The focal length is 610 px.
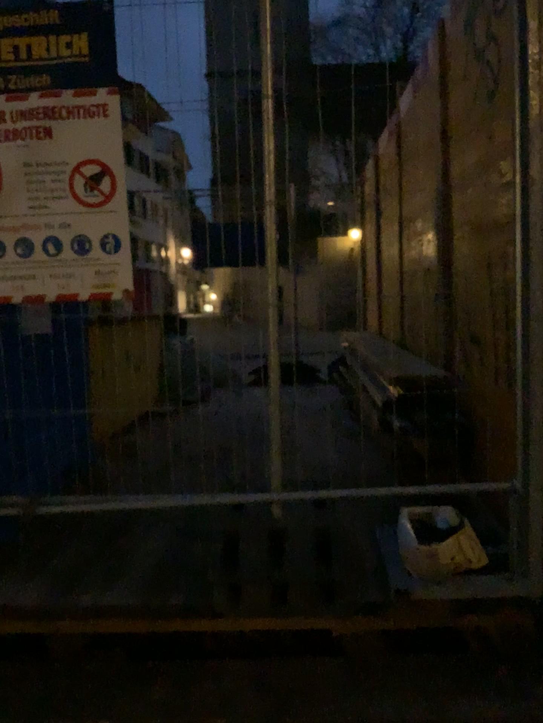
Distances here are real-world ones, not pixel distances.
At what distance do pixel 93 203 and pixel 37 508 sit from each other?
953 millimetres

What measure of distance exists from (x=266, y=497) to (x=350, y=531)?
0.57m

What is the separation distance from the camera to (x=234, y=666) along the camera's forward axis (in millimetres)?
1918

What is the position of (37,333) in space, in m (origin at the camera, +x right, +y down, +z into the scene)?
(-0.83, -0.07, 2.16)

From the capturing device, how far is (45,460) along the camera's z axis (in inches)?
92.6

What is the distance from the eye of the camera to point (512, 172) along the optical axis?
1.88 metres

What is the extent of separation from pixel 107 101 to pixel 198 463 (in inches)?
81.8

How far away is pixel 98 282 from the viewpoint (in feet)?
6.09

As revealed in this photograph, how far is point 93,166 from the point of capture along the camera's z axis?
1802mm

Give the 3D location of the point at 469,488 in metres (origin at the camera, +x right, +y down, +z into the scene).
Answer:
(0.60, 0.41, 1.83)

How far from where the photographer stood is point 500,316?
6.05 ft

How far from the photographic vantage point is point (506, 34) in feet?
6.16

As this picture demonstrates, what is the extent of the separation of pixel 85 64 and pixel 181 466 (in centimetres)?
215

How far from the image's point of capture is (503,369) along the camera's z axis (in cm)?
177

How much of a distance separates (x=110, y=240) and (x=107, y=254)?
44 mm

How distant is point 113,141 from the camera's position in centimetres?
180

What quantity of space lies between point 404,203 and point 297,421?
1660 mm

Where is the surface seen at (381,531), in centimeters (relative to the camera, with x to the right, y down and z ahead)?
(39, 63, 214)
